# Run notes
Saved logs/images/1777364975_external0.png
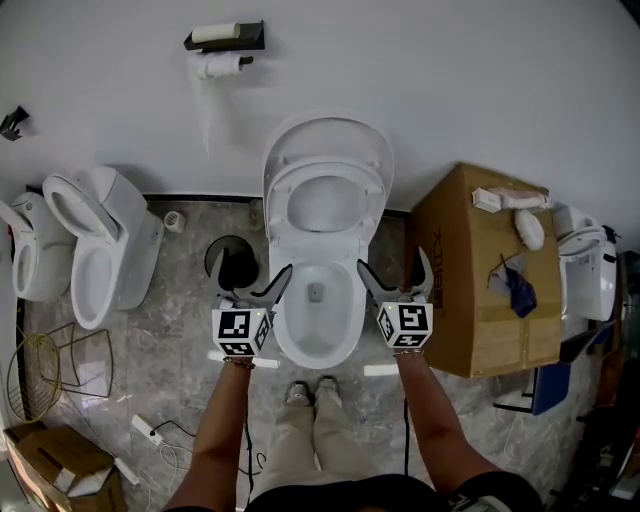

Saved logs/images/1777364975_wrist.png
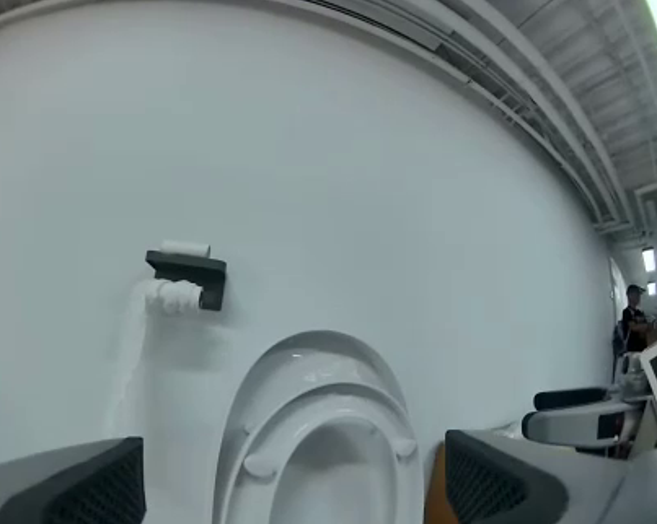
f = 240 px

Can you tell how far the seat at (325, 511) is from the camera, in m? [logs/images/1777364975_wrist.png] 0.274 meters
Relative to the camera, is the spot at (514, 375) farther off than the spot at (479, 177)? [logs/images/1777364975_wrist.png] No
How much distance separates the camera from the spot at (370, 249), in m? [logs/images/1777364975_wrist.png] 0.740 meters
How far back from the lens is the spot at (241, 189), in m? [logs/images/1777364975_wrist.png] 0.643 meters
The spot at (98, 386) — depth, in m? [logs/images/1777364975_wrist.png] 0.366 meters
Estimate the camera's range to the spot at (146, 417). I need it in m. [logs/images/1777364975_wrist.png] 0.386 meters
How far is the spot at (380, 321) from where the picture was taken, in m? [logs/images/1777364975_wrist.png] 0.684 meters
